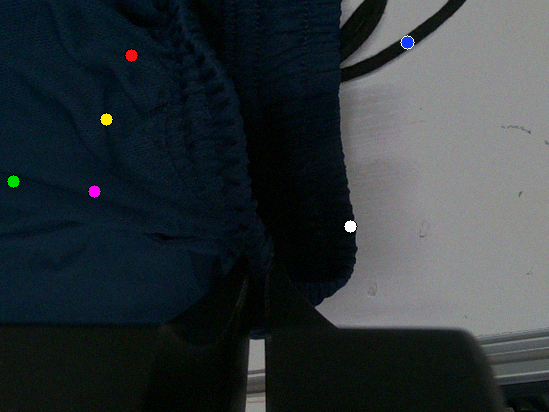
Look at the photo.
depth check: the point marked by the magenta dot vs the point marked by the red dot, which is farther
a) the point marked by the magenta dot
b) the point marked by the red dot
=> a) the point marked by the magenta dot
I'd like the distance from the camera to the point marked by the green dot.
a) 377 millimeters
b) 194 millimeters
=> b) 194 millimeters
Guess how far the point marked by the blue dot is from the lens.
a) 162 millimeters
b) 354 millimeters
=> a) 162 millimeters
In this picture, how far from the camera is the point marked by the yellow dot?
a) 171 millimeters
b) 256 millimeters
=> a) 171 millimeters
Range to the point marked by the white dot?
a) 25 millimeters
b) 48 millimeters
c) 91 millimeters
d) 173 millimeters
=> d) 173 millimeters
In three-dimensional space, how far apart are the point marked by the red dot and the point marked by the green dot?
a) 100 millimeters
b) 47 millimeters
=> a) 100 millimeters
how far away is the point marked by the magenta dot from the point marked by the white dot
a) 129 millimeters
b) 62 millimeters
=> a) 129 millimeters
